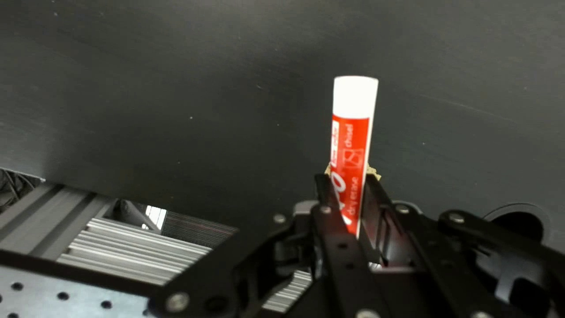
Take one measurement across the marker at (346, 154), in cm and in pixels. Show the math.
Actual span ≈ 1.7 cm
Opposite edges: (330, 153), (368, 157)
Span in pixels = √((368 - 330)² + (157 - 153)²) = 38 px
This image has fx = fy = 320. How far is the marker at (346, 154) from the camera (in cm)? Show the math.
Depth = focal length · actual span / span in pixels = 320 · 1.7 / 38 = 14.3 cm
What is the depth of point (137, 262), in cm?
21.8
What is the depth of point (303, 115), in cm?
25.9
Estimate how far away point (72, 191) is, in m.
0.259
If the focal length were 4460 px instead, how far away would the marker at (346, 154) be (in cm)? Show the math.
Depth = focal length · actual span / span in pixels = 4460 · 1.7 / 38 = 199.5 cm
